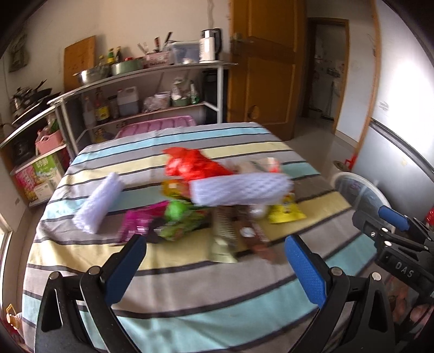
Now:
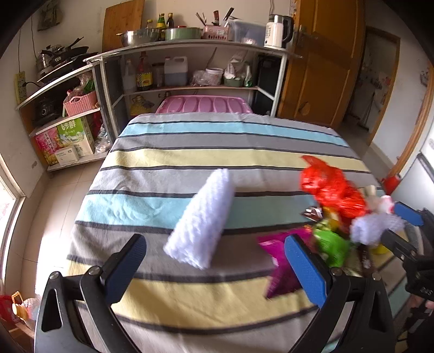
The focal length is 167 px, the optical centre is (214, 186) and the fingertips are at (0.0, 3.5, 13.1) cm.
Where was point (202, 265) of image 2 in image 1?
[91, 232]
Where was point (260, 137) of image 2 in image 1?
[166, 145]
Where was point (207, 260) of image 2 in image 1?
[94, 229]
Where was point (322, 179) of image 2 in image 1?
[178, 161]
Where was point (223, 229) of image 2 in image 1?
[108, 211]
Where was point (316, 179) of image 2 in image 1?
[174, 163]
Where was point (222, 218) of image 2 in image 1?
[104, 202]
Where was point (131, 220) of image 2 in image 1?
[66, 213]
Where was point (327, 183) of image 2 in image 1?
[182, 163]
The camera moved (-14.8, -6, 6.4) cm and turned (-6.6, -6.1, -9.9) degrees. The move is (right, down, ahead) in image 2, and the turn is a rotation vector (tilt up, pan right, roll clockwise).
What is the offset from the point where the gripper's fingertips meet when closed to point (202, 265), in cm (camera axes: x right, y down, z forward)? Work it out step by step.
Match in image 1: (91, 232)
Lens distortion: too large to triangulate
Depth by eye ≈ 13.9 cm
Right of the camera ≈ -1.1 cm
Down from the camera ≈ 7.1 cm
From the fingertips = (right, down, depth) - fingertips = (-1.1, 7.1, 13.9) - (0.0, 3.5, 13.1) = (-1.1, 3.6, 0.8) cm
Between the fingers? no
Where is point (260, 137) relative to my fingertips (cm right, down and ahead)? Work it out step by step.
Match in image 1: (166, 145)
Lens distortion: too large to triangulate
Depth by eye ≈ 31.6 cm
Right of the camera ≈ 9.3 cm
Down from the camera ≈ -9.7 cm
From the fingertips = (right, down, depth) - fingertips = (9.3, -9.7, 31.6) - (0.0, 3.5, 13.1) = (9.3, -13.2, 18.5) cm
Between the fingers? no
